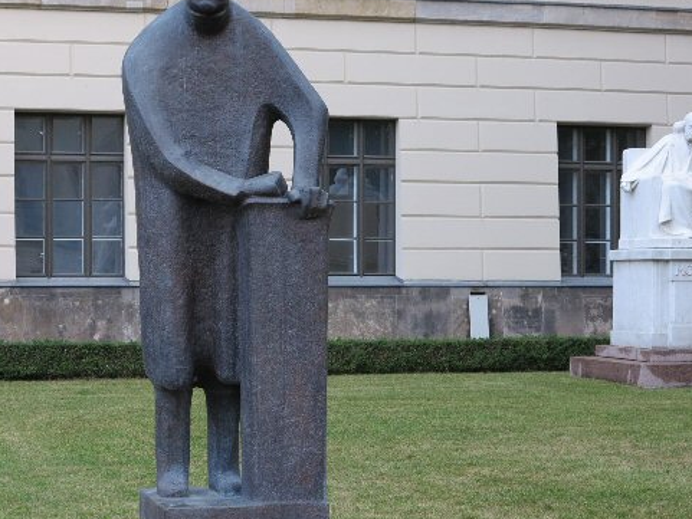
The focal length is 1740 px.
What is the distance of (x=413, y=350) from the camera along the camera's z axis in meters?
24.1

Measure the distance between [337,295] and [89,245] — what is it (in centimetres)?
384

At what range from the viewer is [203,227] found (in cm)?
737

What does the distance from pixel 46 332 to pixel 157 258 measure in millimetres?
18410

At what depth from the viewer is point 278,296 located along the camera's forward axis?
23.5 ft

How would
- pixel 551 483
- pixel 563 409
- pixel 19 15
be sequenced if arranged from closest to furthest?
1. pixel 551 483
2. pixel 563 409
3. pixel 19 15

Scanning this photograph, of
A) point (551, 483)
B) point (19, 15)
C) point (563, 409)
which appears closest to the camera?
point (551, 483)

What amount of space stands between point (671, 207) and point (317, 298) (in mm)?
15199

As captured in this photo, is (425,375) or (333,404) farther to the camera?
(425,375)

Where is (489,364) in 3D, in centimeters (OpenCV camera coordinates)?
(202, 147, 2444)

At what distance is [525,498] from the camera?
12.2 m

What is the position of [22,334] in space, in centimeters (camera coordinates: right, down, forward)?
(-473, 109, 2531)

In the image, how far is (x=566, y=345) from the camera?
24.6 m

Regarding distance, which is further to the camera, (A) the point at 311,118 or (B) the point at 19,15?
(B) the point at 19,15

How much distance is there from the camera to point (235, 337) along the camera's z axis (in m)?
7.38

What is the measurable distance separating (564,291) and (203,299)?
20677 mm

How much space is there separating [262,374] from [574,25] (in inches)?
845

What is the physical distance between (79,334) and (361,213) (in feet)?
16.0

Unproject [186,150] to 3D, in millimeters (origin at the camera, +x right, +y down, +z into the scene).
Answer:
(-676, -463, 7365)

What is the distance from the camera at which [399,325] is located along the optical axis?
2682 centimetres

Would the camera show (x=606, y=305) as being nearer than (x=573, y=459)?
No

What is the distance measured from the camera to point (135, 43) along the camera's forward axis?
7.40 meters

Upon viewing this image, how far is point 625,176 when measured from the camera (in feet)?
74.4
